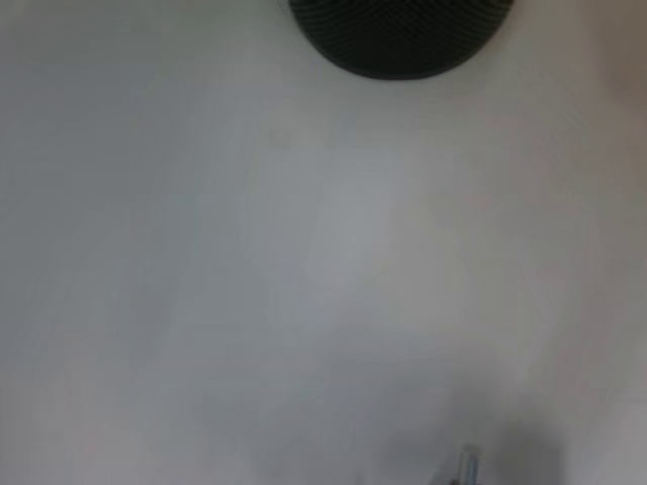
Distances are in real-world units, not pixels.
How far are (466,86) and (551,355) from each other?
0.303ft

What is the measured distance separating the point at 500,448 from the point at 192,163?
139 millimetres

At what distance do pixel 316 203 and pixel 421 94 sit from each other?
0.051 meters

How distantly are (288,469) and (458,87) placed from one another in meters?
0.138

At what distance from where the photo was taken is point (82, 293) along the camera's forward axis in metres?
0.210

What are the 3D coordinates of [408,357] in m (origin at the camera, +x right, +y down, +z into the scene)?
(0.026, 0.037, 0.201)

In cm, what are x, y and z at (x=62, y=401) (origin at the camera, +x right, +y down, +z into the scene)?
(-9.0, 5.3, 20.8)

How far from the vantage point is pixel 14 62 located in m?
0.218

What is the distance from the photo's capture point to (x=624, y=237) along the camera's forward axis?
0.653 ft

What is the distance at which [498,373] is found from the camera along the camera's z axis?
0.199 meters

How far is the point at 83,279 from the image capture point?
0.211m

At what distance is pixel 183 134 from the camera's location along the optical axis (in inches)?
8.33

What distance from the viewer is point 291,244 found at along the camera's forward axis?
0.677 feet

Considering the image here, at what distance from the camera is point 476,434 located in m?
0.198

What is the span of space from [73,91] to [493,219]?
151mm

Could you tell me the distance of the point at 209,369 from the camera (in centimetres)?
20.5

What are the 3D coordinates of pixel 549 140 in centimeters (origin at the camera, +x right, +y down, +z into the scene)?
(7.2, -3.4, 20.3)

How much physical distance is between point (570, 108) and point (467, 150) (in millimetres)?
36
